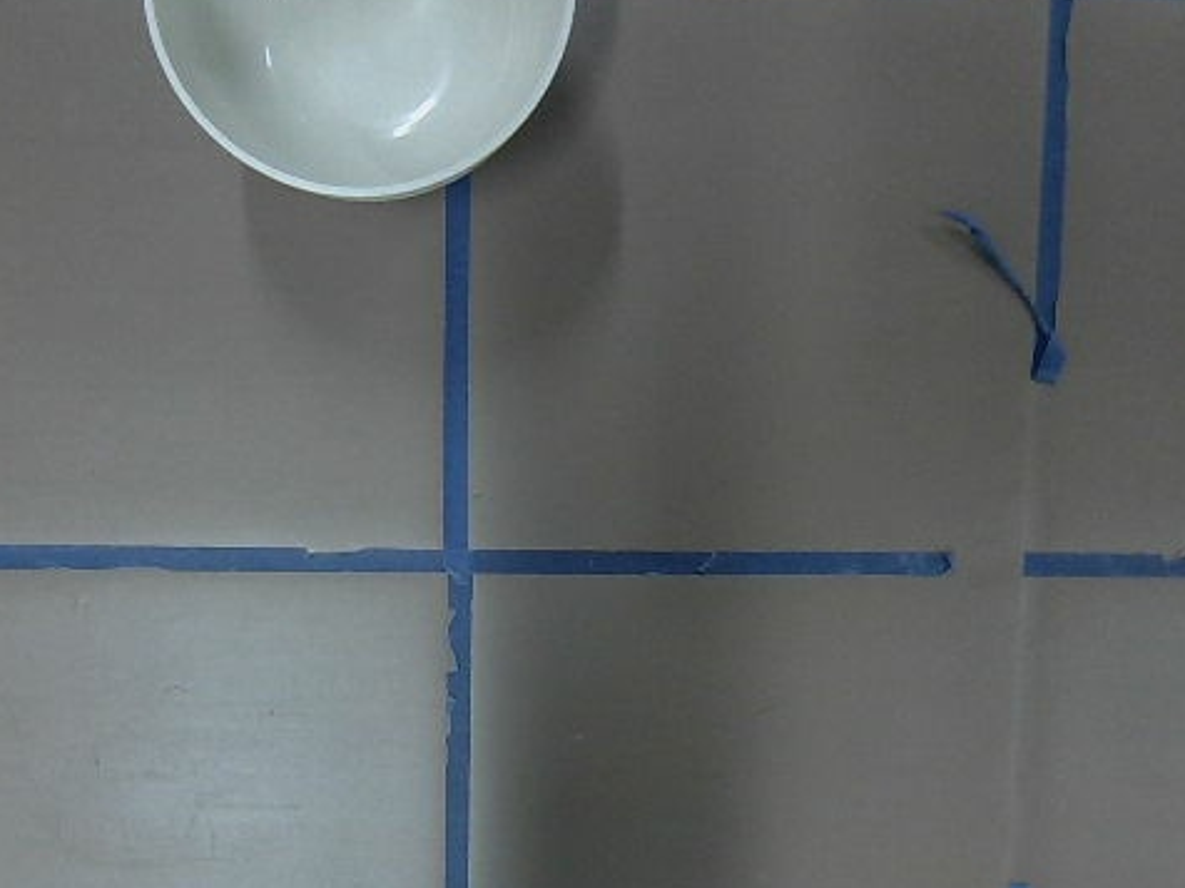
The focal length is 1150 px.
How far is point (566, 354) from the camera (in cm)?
48.0
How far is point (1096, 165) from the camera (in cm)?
47.7
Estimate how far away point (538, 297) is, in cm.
47.8
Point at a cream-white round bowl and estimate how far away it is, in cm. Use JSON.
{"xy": [347, 88], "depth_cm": 46.5}
